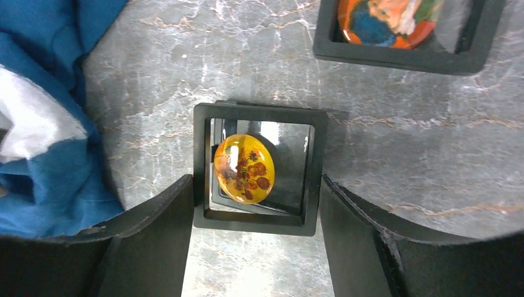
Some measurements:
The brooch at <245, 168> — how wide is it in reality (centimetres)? 3.7 cm
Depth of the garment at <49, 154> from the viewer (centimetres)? 17.8 cm
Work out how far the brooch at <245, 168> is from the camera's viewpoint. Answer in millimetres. 163 mm
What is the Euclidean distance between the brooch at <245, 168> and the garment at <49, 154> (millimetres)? 134 mm
